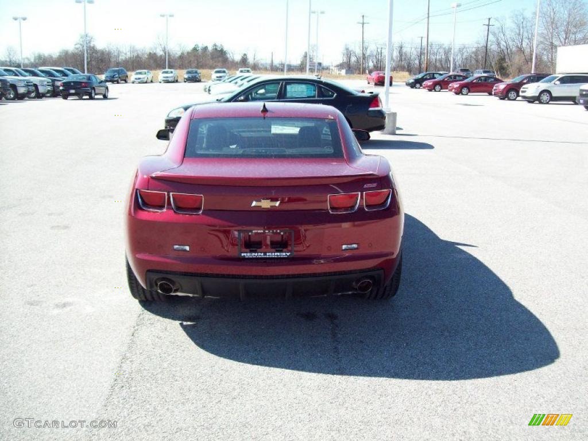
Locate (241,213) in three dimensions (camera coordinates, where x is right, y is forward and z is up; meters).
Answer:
(-0.33, 3.86, 0.04)

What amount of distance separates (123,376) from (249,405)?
2.66ft

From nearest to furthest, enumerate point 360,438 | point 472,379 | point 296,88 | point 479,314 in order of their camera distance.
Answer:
point 360,438
point 472,379
point 479,314
point 296,88

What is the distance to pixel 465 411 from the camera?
324 cm

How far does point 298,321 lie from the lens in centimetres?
446

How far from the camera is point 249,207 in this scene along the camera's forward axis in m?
3.87

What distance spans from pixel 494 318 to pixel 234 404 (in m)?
2.16

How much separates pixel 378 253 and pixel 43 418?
2195 mm

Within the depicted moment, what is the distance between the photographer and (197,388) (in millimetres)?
3461

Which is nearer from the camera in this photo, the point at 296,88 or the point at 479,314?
the point at 479,314

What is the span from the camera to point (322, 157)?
4492 millimetres

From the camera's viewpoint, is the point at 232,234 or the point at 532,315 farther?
the point at 532,315

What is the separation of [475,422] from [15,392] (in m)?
2.44

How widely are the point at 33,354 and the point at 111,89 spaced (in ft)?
160

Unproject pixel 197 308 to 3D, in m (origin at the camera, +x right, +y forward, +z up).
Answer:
(-0.73, 4.71, -0.66)

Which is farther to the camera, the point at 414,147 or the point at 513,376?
the point at 414,147

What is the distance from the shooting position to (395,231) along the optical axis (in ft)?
13.7

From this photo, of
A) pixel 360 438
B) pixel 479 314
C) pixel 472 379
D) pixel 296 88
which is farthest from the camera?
pixel 296 88

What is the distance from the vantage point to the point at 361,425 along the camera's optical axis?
122 inches

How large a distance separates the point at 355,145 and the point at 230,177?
134 cm

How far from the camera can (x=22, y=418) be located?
312 cm

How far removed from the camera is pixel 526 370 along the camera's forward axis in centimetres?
371

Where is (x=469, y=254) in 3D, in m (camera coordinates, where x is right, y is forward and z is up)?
(1.75, 6.17, -0.33)
